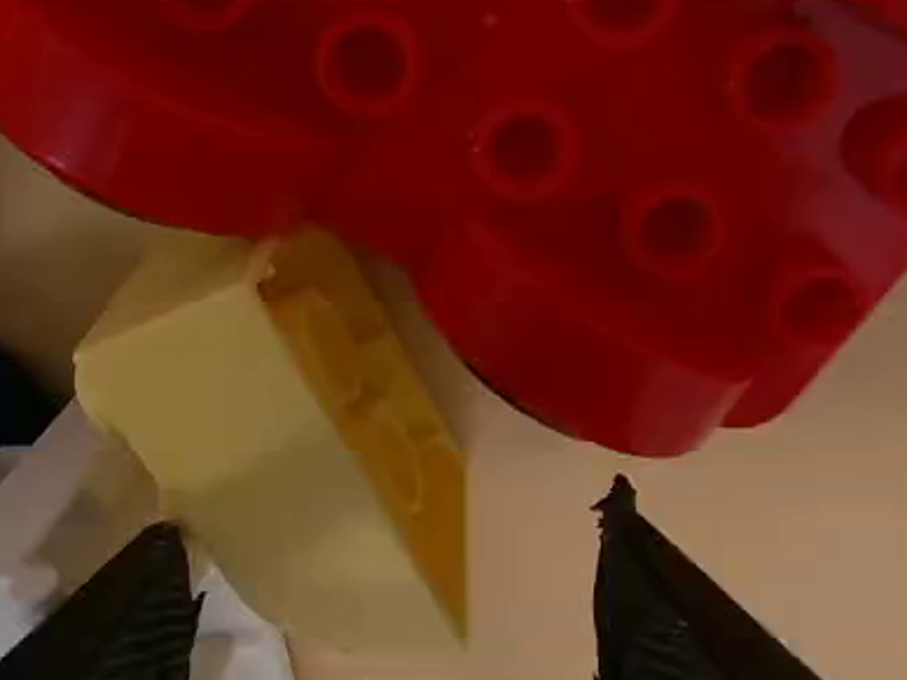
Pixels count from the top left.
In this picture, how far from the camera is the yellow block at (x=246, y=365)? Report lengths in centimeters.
8.5cm.
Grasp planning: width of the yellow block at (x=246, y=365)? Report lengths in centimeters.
3.1cm.
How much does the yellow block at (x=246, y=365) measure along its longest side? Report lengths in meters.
0.052m.
